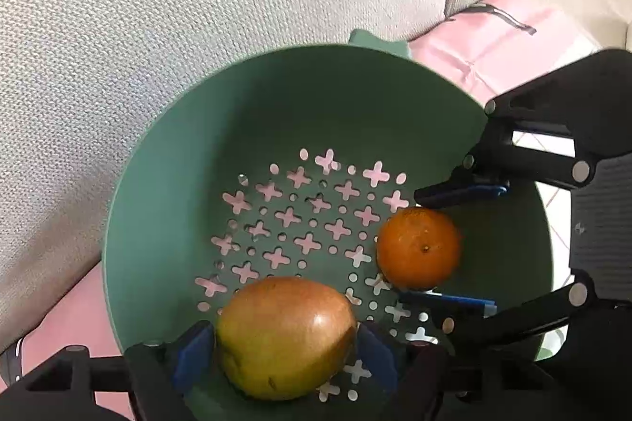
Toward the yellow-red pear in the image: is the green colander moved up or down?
down
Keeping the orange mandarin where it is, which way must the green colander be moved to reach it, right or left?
right
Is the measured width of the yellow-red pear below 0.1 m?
yes
